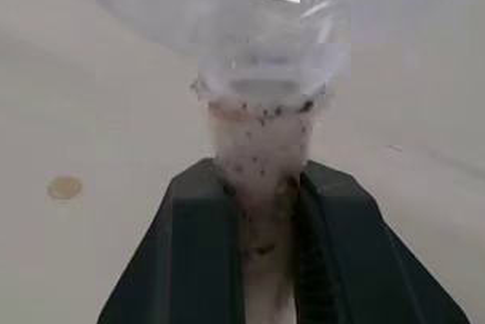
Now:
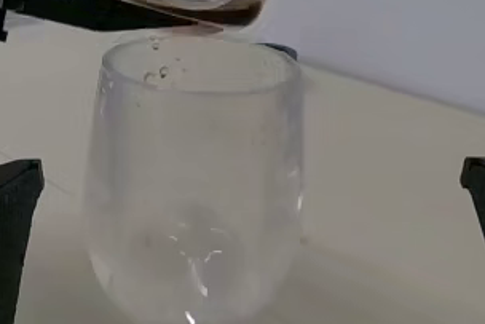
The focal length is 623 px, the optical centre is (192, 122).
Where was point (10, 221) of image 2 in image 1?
on the gripper
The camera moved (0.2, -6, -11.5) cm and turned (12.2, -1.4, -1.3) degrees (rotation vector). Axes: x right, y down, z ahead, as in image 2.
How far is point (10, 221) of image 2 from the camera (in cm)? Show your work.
Match in image 1: it moves with the camera, so can't triangulate
Depth by eye: about 8.8 cm
